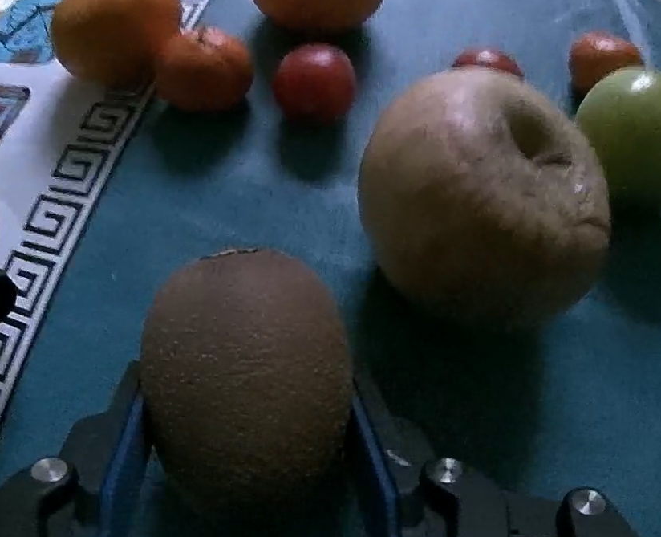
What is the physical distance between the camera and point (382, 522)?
74 mm

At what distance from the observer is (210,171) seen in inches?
6.62

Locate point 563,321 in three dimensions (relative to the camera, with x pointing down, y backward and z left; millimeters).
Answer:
(18, -149, -78)

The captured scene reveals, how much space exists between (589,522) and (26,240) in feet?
0.60

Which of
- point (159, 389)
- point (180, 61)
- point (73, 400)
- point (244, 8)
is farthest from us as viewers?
point (244, 8)

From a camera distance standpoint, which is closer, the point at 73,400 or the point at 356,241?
the point at 73,400

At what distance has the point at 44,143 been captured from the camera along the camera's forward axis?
0.17m

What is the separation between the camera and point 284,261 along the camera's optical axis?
10.6 cm

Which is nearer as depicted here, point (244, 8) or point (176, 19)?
point (176, 19)

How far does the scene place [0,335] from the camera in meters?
0.14

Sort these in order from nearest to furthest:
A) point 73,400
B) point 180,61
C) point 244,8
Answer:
point 73,400 → point 180,61 → point 244,8

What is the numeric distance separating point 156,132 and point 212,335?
0.379 ft

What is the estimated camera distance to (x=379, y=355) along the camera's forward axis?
14.3 cm

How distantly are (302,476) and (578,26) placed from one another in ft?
0.84

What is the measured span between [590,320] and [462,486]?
10.3cm

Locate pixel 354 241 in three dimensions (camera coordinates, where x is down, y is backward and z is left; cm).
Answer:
(-0.9, -15.9, -0.8)

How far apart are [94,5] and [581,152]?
0.568ft

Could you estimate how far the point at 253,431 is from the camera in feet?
0.27

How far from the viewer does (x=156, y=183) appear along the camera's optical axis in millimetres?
165

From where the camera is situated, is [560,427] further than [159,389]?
Yes

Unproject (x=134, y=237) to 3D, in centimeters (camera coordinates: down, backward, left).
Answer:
(-1.0, -15.6, 6.6)

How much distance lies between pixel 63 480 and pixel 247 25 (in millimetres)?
202

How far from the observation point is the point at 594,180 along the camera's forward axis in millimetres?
107
